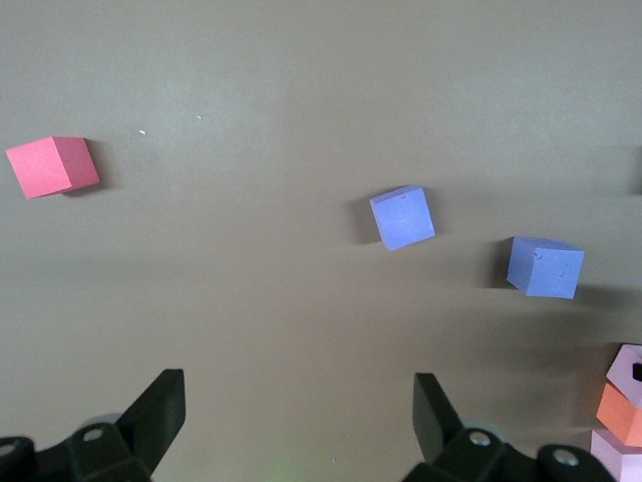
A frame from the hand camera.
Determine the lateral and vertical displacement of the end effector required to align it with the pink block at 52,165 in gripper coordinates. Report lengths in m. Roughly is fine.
Left 0.31 meters, then up 0.13 meters
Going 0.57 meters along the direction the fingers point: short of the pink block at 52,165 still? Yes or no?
No
